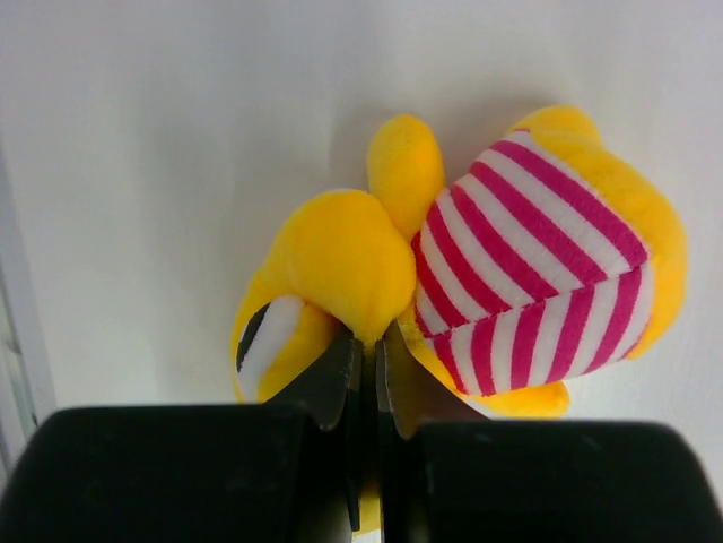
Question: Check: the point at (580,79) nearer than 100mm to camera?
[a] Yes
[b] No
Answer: b

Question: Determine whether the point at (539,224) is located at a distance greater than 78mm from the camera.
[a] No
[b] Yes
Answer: b

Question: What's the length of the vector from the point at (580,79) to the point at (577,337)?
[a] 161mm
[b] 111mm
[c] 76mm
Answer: b

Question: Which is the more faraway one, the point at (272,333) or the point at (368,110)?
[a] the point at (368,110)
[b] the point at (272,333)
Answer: a

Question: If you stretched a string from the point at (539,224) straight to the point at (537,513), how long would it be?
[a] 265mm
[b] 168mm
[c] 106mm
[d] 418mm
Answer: c

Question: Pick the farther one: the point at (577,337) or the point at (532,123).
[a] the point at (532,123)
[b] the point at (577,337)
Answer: a

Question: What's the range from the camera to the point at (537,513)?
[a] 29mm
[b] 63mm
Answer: a

